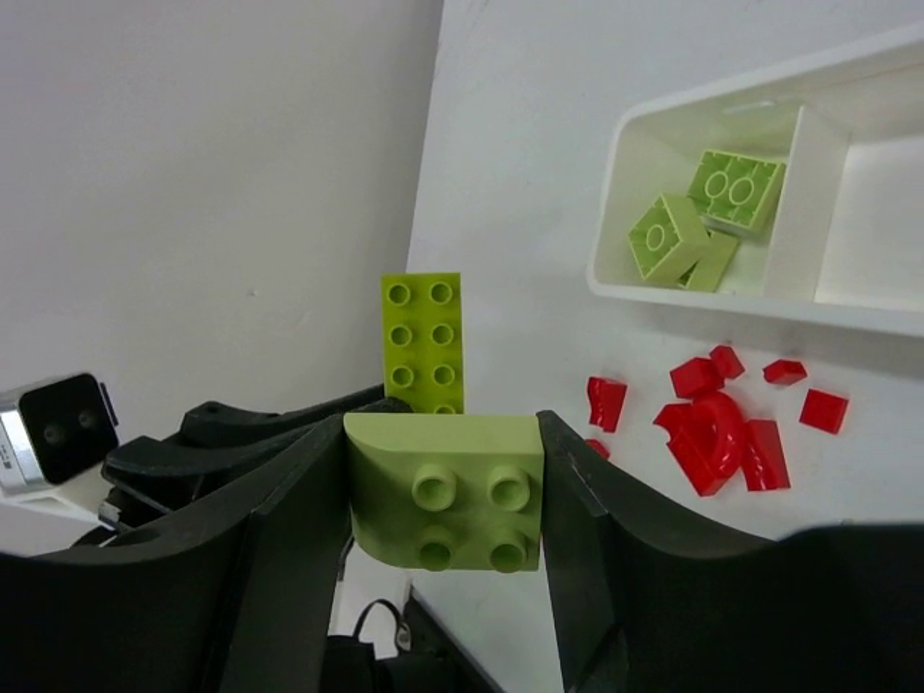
With the green block at <443, 487> in the right hand and the red two-stud brick at <823, 410> in the left, each pinched across its width, which hand has the smaller gap between its fingers, right arm or left arm?
A: right arm
B: left arm
B
Moving the red two-stud brick at <823, 410> which way, left or right, would make it less off-centre in the picture?
A: left
B: right
A
To describe the red two-stud brick at <823, 410> compared to the green block at <443, 487> in real life, which word is accurate, smaller or bigger?
A: bigger
B: smaller
B
Starting above the green block at <443, 487>, does the gripper need to move right in the image to reach the red two-stud brick at <823, 410>?
A: yes
B: no
A
